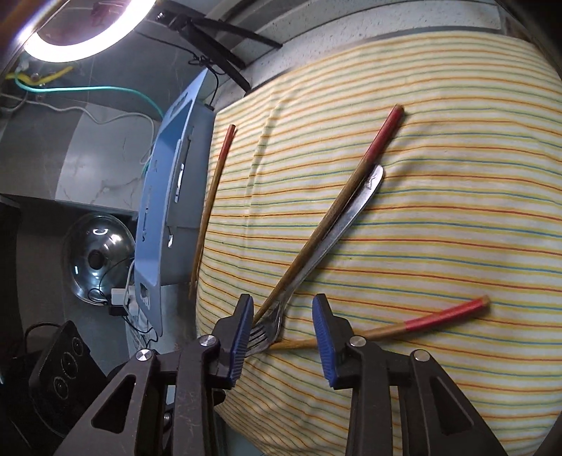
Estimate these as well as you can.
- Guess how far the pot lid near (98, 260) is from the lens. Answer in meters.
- Its depth is about 0.488 m.
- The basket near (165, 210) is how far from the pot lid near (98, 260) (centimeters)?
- Just about 51.6 cm.
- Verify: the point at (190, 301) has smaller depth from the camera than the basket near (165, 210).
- No.
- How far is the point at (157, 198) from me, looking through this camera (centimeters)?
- It's roughly 35.3 cm from the lens.
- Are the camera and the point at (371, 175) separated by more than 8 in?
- No.
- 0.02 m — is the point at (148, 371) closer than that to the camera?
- No.
